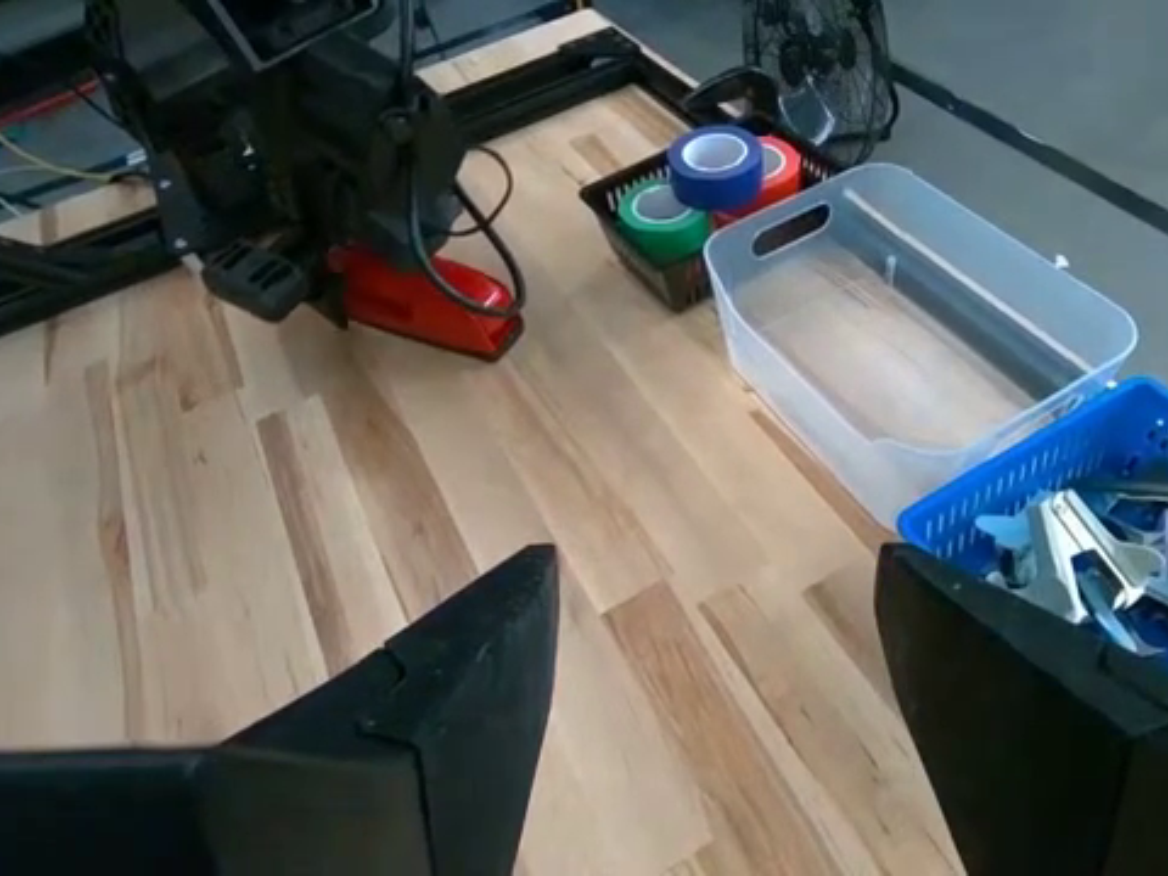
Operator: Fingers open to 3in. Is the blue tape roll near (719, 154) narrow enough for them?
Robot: Yep.
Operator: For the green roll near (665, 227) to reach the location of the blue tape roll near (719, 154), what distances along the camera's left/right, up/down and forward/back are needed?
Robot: Right by 1.4in / up by 2.2in / forward by 0.9in.
